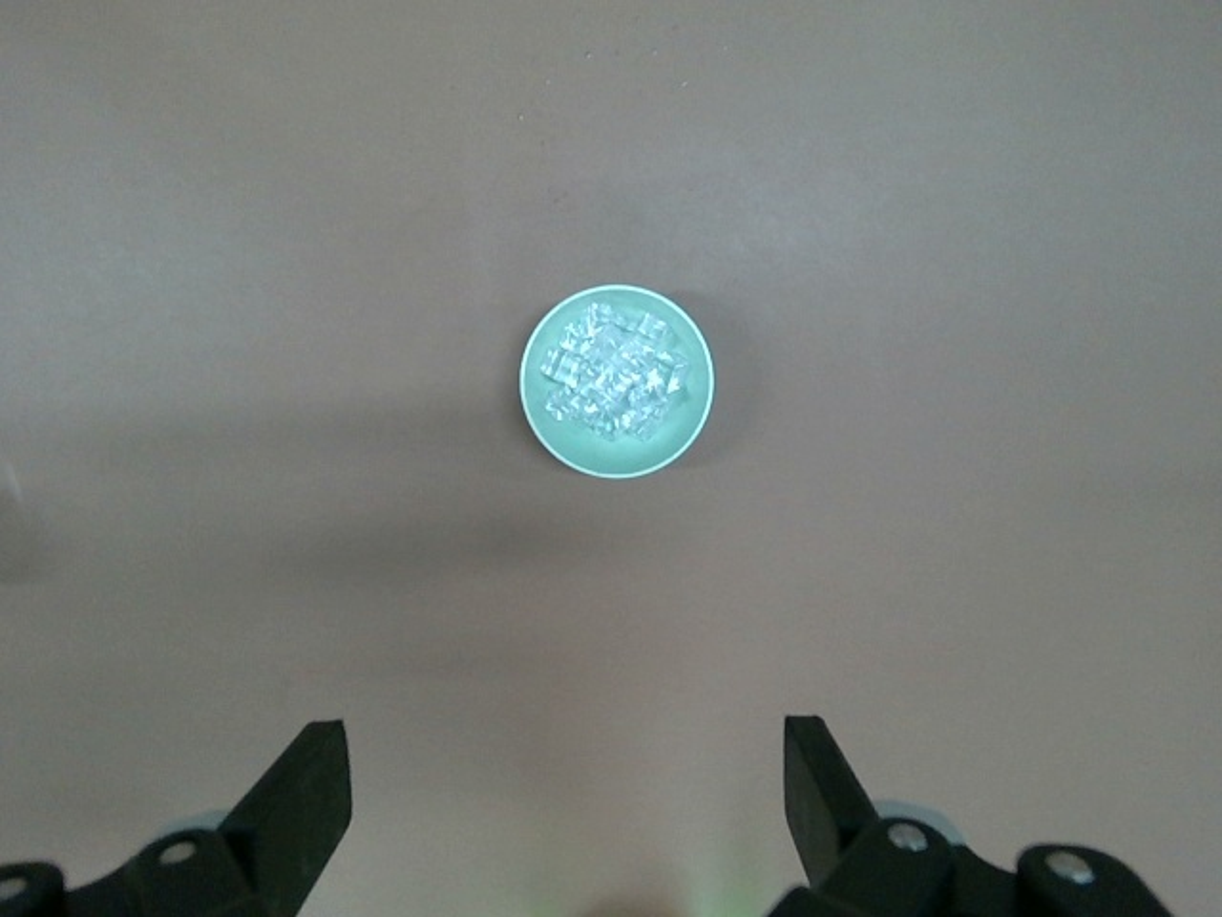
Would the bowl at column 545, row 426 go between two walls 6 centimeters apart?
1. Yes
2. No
2
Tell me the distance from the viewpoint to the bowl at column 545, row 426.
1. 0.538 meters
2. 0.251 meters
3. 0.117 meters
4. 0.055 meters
1
